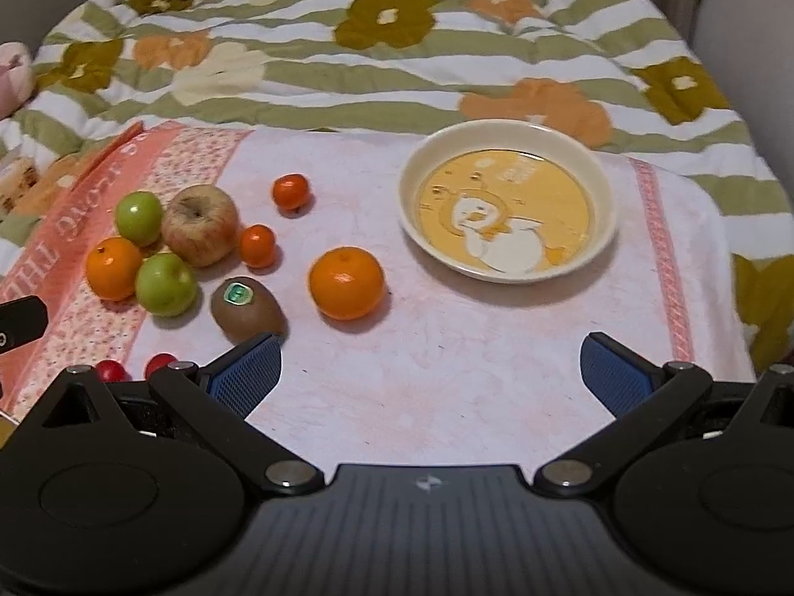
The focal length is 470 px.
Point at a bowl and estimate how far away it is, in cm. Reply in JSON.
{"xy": [523, 208], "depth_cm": 42.9}
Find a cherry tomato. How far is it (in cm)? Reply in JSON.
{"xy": [292, 190], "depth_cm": 42.6}
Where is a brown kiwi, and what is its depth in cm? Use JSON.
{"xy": [243, 308], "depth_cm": 32.9}
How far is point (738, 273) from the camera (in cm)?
57.7
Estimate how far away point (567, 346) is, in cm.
34.0
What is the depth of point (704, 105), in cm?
79.3
